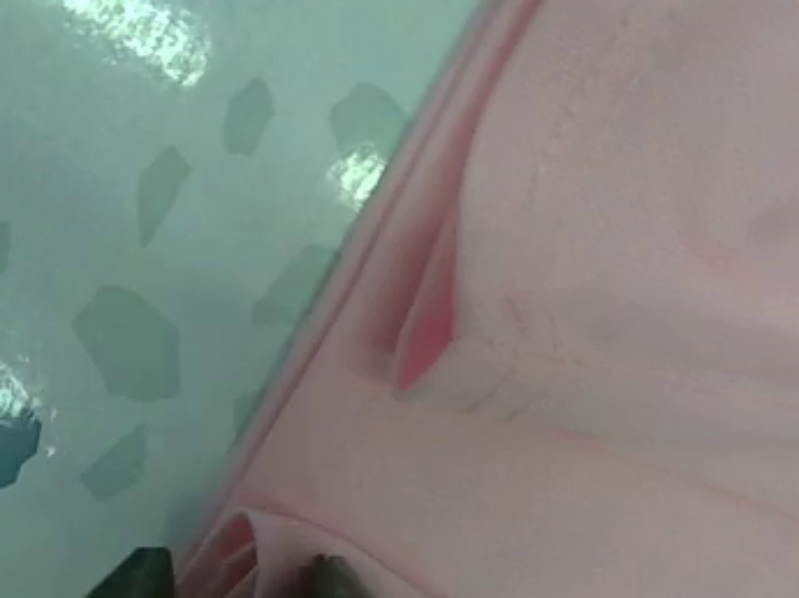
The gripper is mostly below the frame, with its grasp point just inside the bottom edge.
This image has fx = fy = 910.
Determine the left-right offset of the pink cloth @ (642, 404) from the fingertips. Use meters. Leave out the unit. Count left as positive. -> -0.069
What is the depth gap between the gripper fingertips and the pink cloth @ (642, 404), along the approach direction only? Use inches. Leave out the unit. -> 0.9
